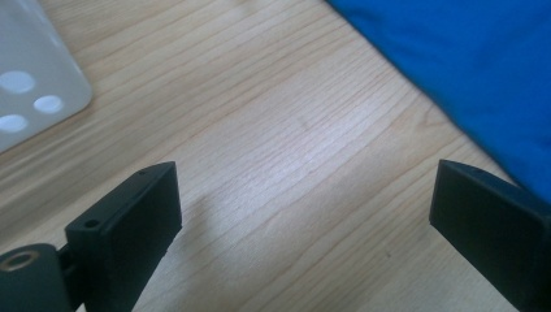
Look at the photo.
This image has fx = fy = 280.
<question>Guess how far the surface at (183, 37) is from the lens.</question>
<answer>about 14.5 centimeters</answer>
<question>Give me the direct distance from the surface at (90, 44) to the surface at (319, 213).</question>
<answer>about 14.0 centimeters</answer>
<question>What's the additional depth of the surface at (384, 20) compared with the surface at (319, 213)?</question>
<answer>about 3.5 centimeters</answer>
